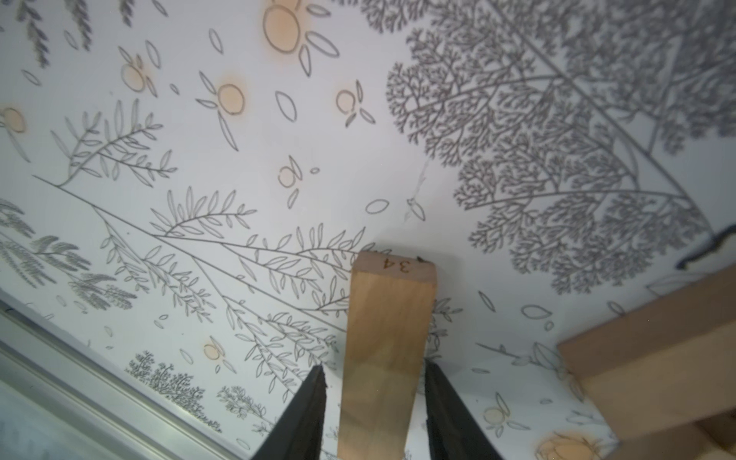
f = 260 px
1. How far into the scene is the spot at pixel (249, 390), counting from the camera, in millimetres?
Approx. 116mm
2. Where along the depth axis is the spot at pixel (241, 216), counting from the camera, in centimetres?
Approx. 9.0cm
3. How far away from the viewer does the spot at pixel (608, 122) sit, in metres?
Approx. 0.065m
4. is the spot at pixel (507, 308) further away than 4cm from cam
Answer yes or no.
Yes
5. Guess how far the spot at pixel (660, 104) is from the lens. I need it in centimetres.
Approx. 6.2cm
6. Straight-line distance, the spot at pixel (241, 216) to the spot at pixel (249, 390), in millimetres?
Approx. 77mm
